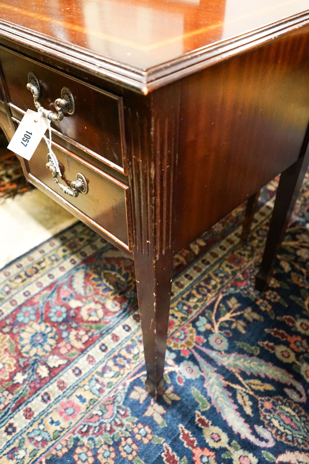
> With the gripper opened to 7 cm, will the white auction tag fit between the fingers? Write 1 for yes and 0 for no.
1
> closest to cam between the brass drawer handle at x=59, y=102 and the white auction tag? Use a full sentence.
Of the brass drawer handle at x=59, y=102 and the white auction tag, the lower depth value goes to the brass drawer handle.
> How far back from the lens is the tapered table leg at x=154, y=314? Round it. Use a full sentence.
The depth of the tapered table leg at x=154, y=314 is 97 cm.
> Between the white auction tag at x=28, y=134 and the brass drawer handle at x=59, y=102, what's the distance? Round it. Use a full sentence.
The distance from the white auction tag at x=28, y=134 to the brass drawer handle at x=59, y=102 is 15 cm.
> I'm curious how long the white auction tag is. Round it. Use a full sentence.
The actual length of the white auction tag is close to 9 cm.
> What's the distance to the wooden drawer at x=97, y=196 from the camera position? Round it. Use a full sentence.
Looking through the camera, the wooden drawer at x=97, y=196 is about 92 cm away.
